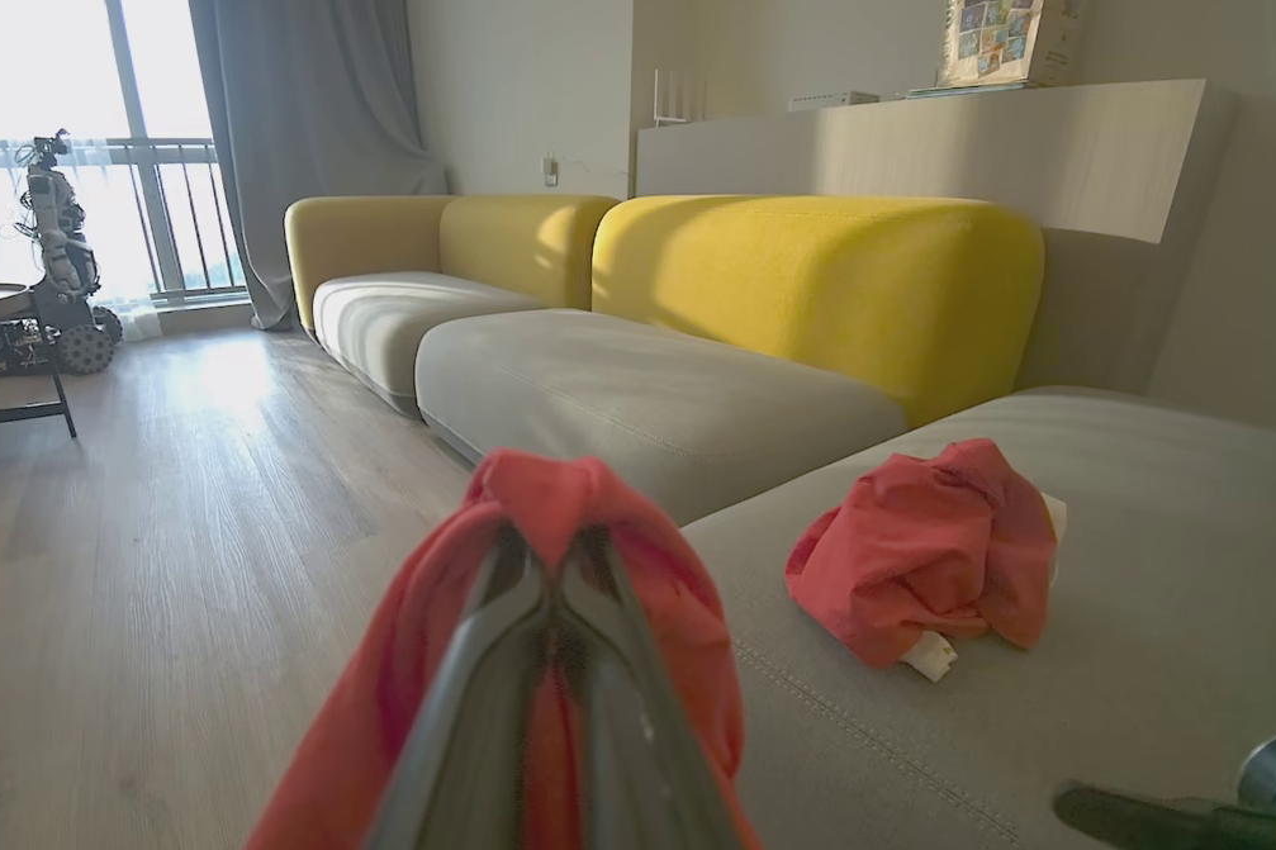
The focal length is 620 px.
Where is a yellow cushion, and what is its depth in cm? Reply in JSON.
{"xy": [868, 286], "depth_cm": 115.3}
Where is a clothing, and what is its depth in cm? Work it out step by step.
Position in the image: (924, 559)
Endpoints: (907, 456), (931, 629)
Size in the image = √((931 − 907)² + (629 − 456)²) = 175 px
Physical size ≈ 12.7 cm
Distance = focal length × physical size / size in the image = 620 × 12.7 / 175 = 45.0 cm
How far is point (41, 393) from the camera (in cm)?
234.5
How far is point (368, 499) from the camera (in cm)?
148.8
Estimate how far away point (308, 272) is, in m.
2.729
